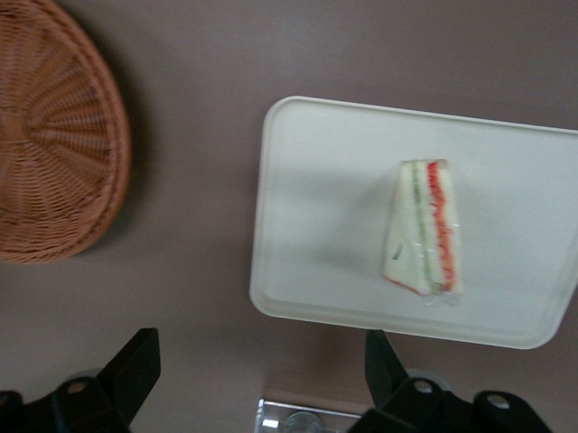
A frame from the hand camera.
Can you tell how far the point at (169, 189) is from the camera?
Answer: The range from the camera to the point at (169, 189) is 410 millimeters.
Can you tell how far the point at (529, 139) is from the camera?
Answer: The range from the camera to the point at (529, 139) is 364 millimeters.
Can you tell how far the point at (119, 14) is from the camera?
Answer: The range from the camera to the point at (119, 14) is 353 millimeters.
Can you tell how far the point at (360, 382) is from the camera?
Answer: The range from the camera to the point at (360, 382) is 481 millimeters.
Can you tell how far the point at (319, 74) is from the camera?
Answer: The range from the camera to the point at (319, 74) is 360 millimeters.
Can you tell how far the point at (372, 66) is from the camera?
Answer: The range from the camera to the point at (372, 66) is 353 millimeters.
